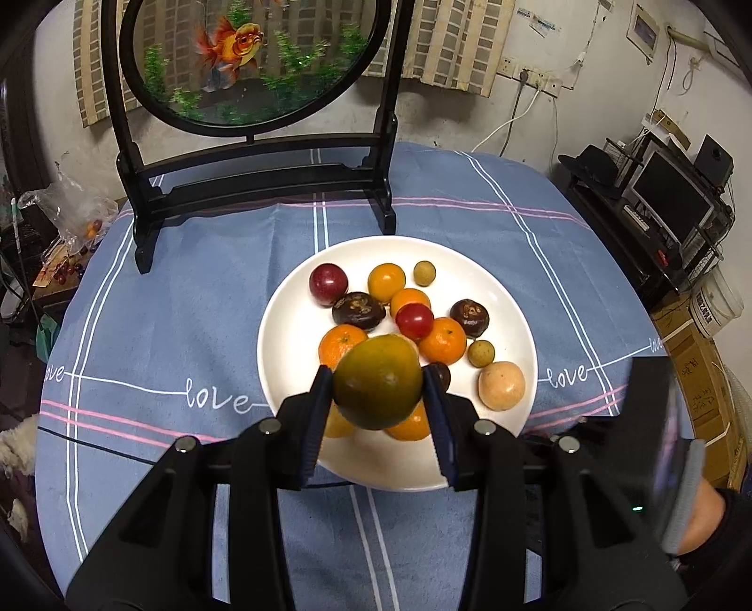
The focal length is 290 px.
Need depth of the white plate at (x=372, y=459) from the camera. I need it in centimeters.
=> 19.6 cm or so.
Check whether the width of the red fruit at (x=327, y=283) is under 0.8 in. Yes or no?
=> no
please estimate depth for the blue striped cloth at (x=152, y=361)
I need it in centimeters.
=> Looks like 21.8 cm.
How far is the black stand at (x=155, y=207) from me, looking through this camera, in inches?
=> Approximately 11.7 in.
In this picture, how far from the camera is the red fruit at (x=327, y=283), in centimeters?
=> Somewhere near 26.2 cm.
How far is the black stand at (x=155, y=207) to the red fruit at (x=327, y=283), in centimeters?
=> 28.6 cm or so.
